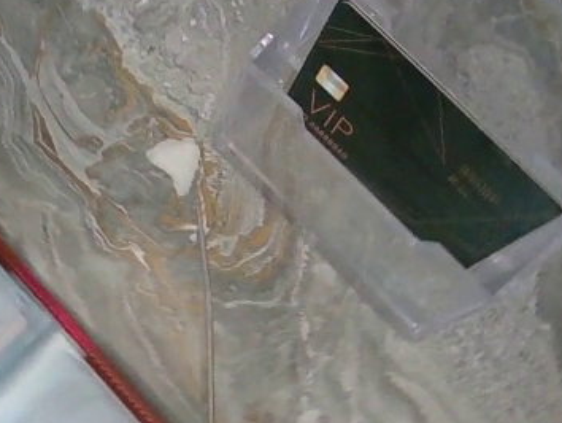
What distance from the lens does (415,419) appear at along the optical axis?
21.9cm

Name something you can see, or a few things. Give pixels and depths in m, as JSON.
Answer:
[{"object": "credit card", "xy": [415, 135], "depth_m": 0.193}]

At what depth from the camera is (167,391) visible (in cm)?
21.7

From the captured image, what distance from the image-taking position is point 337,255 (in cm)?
22.8

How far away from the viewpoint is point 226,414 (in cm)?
21.6

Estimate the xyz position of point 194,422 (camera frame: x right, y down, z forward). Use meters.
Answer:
(-0.031, 0.076, 0.215)

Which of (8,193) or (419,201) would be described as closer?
(419,201)

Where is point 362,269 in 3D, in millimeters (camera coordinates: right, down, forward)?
(29, 21, 227)

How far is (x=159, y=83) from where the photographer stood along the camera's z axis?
9.29 inches

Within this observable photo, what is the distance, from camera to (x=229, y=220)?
0.749 feet

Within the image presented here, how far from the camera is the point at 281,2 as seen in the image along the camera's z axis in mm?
244

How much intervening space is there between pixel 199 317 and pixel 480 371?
0.332 feet

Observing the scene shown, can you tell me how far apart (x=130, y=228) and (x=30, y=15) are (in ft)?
0.31

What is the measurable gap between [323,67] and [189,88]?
0.188ft

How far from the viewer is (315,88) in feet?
0.69

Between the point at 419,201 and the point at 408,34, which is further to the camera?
the point at 408,34

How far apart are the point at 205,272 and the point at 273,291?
1.01 inches
